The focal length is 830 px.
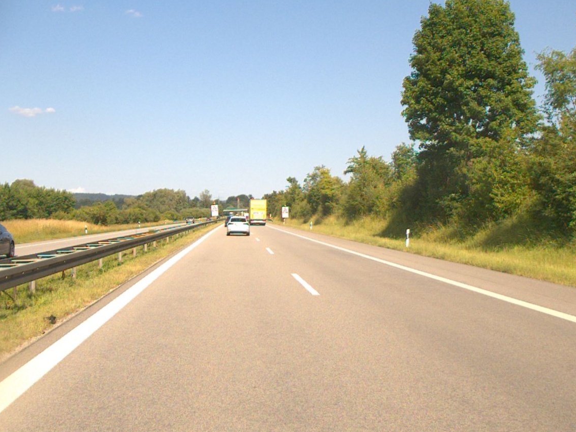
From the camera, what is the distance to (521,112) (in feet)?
147

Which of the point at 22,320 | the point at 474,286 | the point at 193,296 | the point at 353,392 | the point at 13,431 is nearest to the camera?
the point at 13,431

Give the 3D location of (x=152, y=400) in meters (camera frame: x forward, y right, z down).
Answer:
(6.83, -1.13, 1.46)

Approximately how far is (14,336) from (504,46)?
132 ft

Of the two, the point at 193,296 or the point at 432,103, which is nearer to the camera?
the point at 193,296

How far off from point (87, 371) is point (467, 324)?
20.0ft

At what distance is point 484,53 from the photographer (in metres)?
45.9

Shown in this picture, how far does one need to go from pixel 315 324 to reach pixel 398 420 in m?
5.61

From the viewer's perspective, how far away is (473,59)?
44.7 m

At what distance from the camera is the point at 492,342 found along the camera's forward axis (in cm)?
1025

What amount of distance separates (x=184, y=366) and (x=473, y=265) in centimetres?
1927

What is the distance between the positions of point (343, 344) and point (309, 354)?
859mm

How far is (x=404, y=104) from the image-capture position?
48358 mm

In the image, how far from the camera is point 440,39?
46076mm

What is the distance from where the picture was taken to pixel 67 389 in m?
7.04

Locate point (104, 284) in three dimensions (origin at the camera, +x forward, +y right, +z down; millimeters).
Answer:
(16660, -3732, 1328)

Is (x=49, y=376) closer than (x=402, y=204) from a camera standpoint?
Yes

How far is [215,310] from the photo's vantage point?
13229mm

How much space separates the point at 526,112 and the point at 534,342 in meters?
38.8

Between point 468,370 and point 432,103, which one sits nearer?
point 468,370

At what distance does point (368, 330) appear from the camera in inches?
441

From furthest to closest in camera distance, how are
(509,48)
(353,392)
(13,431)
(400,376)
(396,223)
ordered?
(396,223) → (509,48) → (400,376) → (353,392) → (13,431)

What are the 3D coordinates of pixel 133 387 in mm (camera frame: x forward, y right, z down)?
(7214, -1358, 1440)
